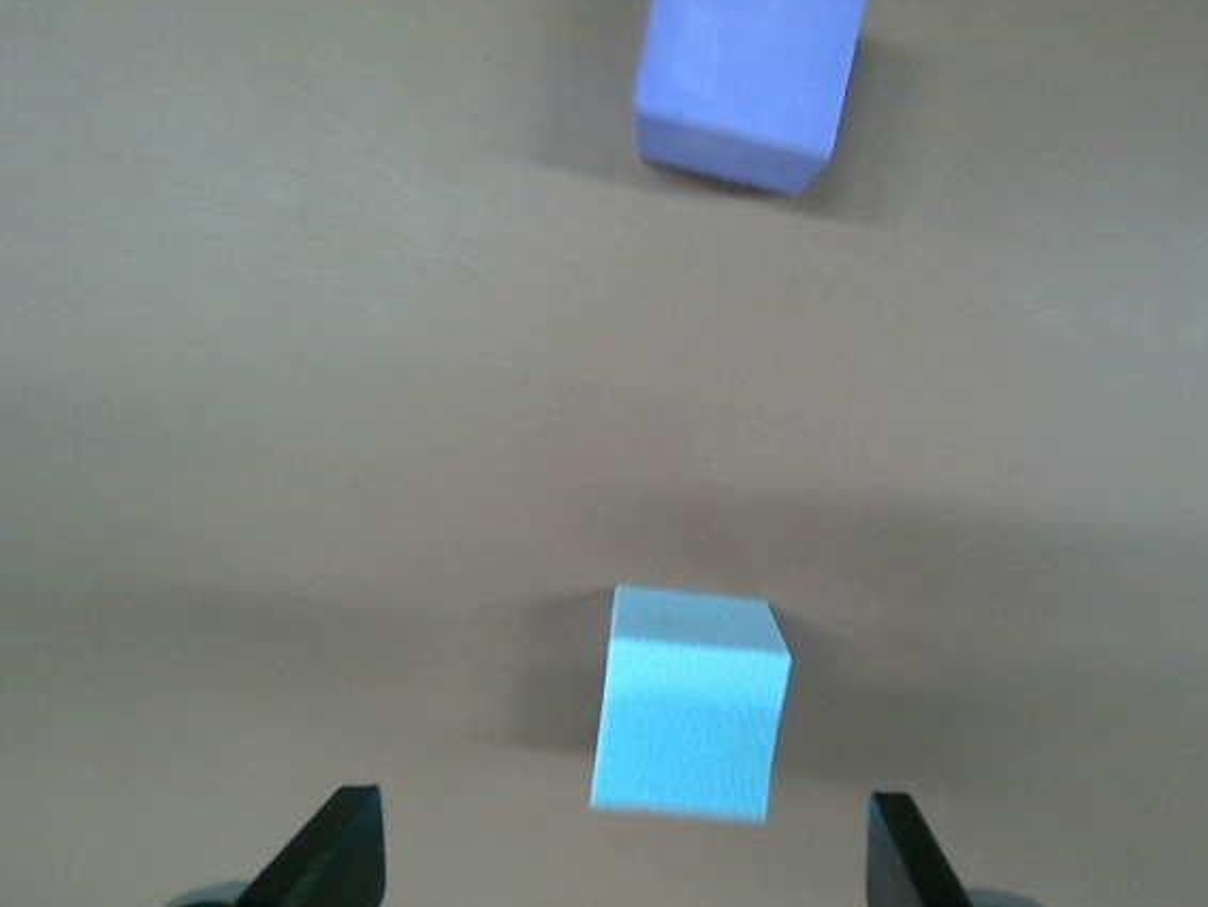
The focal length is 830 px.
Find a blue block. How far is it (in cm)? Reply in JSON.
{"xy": [688, 705], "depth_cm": 26.7}
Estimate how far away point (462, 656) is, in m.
0.324
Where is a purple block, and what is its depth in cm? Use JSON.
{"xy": [748, 82], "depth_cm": 23.5}
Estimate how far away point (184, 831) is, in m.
0.331
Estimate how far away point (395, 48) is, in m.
0.280
